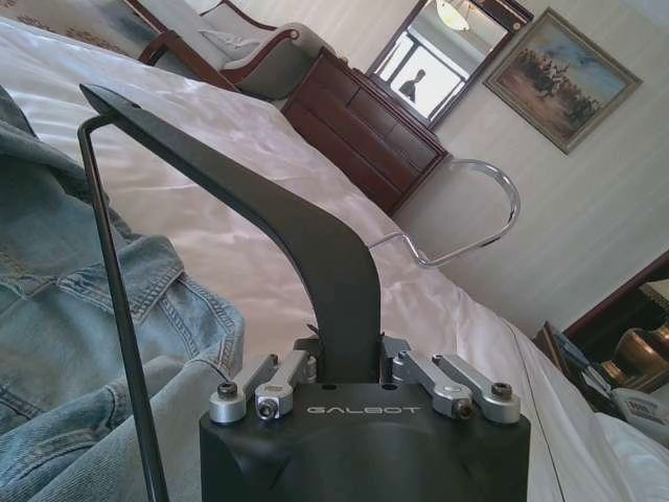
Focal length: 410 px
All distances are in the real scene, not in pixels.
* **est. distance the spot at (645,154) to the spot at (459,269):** 1.50 m.
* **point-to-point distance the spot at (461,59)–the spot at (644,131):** 1.35 m.
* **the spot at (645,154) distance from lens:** 2.80 m.
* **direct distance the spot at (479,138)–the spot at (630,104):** 0.99 m.
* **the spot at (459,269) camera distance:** 3.38 m.
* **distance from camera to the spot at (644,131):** 2.77 m.
